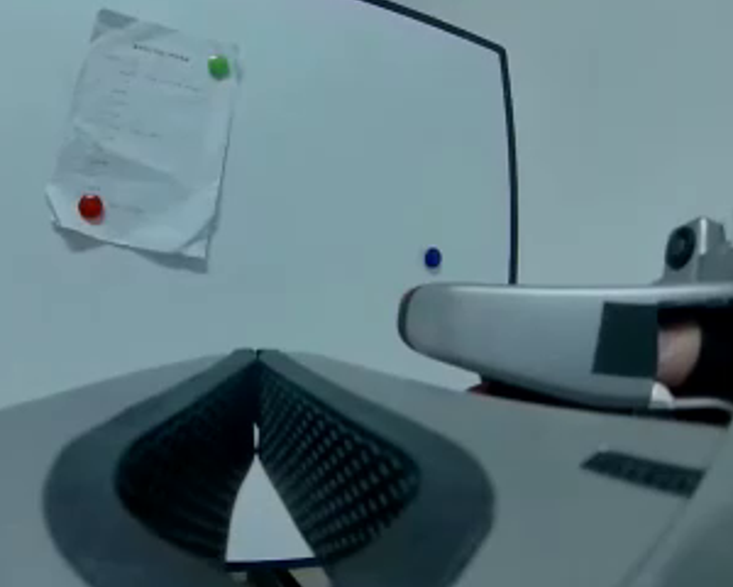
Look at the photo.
Report the depth value at the green magnet at x=218, y=64. Give it in cm. Format: JSON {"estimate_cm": 38.3}
Who's closer to the camera, the spot at x=348, y=429 or the spot at x=487, y=57? Format: JSON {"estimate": "spot at x=348, y=429"}
How far into the scene is the spot at x=221, y=294, counting from the camera, in cm? Format: JSON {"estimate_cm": 42.5}
Please report the distance between the lens and the spot at x=538, y=152. Give it in cm. Format: JSON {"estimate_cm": 81.1}
Of the spot at x=445, y=375 and the spot at x=526, y=248, which lies nearer to the camera? Format: JSON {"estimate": "spot at x=445, y=375"}
Estimate the camera's range to the spot at x=389, y=407. Give it in cm. Format: JSON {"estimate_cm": 8.8}
how far apart the spot at x=445, y=375 and the spot at x=538, y=152
Give it in cm. Format: JSON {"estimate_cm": 54.7}
